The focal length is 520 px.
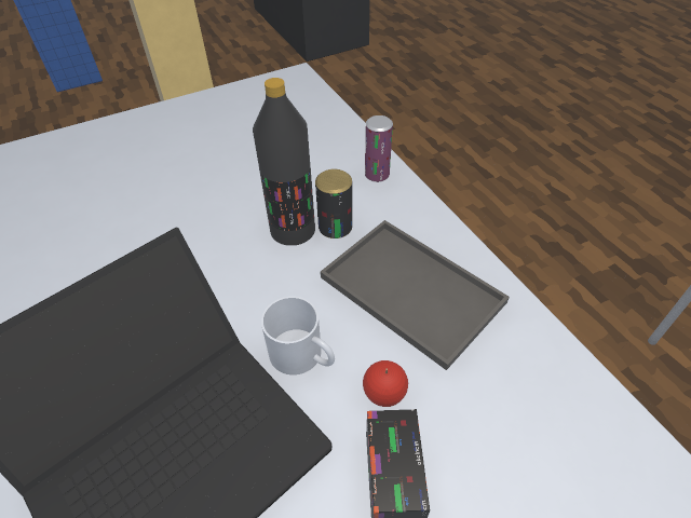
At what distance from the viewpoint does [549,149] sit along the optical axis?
2563 millimetres

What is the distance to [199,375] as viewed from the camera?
78.3 cm

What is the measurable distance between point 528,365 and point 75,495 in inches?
26.14

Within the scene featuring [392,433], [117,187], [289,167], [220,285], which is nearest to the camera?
[392,433]

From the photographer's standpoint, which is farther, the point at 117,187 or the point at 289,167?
the point at 117,187

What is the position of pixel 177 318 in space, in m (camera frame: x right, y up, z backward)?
(-0.245, -0.088, -0.753)

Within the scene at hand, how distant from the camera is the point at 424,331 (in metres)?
0.840

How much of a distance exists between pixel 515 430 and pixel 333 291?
0.364m

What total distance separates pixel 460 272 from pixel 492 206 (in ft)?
4.840

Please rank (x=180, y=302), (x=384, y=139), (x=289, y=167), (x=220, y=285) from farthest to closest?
(x=384, y=139) > (x=220, y=285) > (x=289, y=167) > (x=180, y=302)

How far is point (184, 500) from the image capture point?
664 millimetres

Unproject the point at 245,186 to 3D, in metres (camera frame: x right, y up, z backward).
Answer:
(-0.211, 0.154, -1.091)

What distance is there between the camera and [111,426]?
724mm

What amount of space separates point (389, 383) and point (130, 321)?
1.212 ft

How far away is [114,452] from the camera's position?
0.706 metres

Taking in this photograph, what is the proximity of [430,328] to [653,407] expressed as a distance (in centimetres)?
123.5

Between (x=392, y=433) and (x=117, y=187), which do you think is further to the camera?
(x=117, y=187)

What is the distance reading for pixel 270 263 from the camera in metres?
0.946

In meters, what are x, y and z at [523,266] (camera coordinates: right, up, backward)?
(0.710, -0.028, -2.061)

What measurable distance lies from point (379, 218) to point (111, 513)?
0.656m

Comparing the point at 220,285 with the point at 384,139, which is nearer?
the point at 220,285

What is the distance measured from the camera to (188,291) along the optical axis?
75.6 centimetres

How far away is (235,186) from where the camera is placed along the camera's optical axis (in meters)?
1.092
